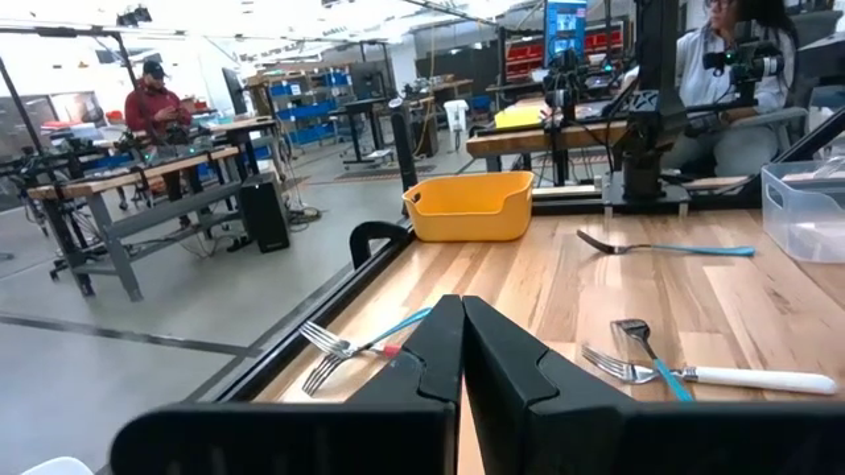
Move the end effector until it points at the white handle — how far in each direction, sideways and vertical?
9.5 in to the right, 5.8 in down.

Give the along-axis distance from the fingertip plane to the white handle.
Approx. 6.4 in.

